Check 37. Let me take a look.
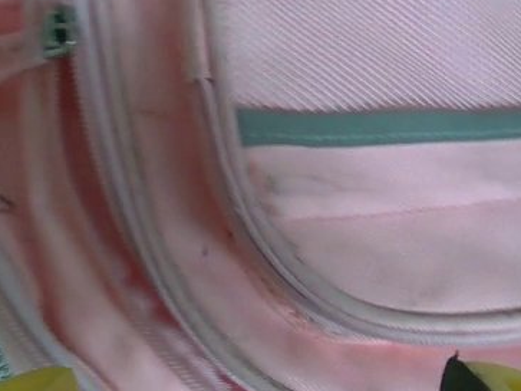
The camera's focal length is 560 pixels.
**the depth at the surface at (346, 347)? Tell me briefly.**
0.168m.

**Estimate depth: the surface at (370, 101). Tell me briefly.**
That's 0.171m.

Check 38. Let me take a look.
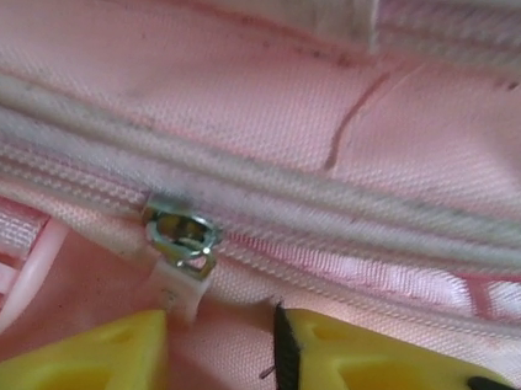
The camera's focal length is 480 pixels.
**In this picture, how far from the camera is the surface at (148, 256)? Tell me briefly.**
The camera is 0.089m from the surface at (148, 256).

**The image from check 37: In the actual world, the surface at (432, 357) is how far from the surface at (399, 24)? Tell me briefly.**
~0.106m

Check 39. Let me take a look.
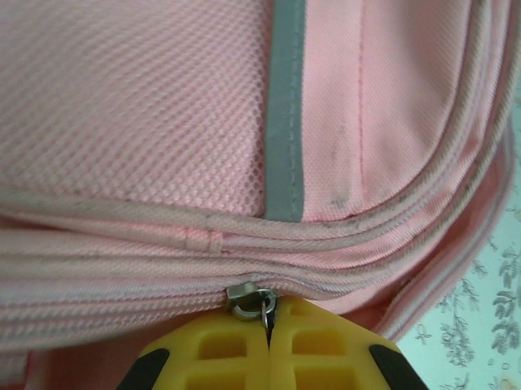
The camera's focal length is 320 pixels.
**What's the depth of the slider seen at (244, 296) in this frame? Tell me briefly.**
About 0.078m.

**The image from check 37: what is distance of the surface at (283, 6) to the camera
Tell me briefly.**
Its depth is about 0.165m.

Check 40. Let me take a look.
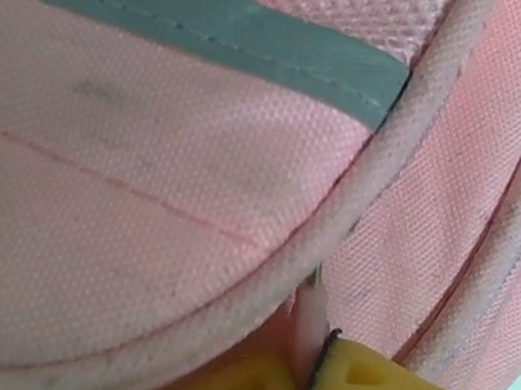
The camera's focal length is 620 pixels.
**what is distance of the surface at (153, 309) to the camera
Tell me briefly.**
The depth is 0.073m.

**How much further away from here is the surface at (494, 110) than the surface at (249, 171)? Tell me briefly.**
The gap is 0.033m.

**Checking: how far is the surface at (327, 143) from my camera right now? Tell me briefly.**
0.077m or so.

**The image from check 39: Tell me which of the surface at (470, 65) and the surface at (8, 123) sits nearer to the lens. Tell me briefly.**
The surface at (8, 123) is in front.

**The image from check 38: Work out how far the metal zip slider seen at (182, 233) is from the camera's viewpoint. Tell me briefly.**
Looks like 0.084m.

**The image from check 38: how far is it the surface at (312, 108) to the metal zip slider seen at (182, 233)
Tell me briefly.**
Around 0.031m, point to point.

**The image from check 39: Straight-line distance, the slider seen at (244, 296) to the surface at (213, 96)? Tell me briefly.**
I get 0.048m.

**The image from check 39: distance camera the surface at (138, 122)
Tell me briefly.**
It's 0.062m away.

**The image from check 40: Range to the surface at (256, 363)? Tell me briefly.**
Approximately 0.086m.

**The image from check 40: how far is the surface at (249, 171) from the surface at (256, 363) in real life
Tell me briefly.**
0.027m

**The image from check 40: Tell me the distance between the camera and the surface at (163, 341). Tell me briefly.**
0.072m or so.

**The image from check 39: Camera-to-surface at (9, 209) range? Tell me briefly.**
Around 0.056m.

